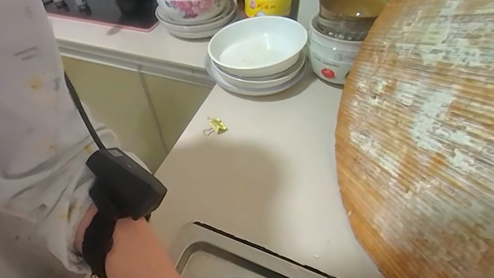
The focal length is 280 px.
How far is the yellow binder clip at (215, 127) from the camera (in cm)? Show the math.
Endpoints: (203, 130), (228, 130)
Real size ≈ 4.6 cm
Apparent size = 228 - 203 = 25 px
Depth = focal length * real size / apparent size = 280 * 4.6 / 25 = 51.5 cm
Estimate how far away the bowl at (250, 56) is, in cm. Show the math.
Endpoints: (204, 58), (306, 58)
Real size ≈ 22.6 cm
Apparent size = 306 - 204 = 102 px
Depth = focal length * real size / apparent size = 280 * 22.6 / 102 = 62.0 cm
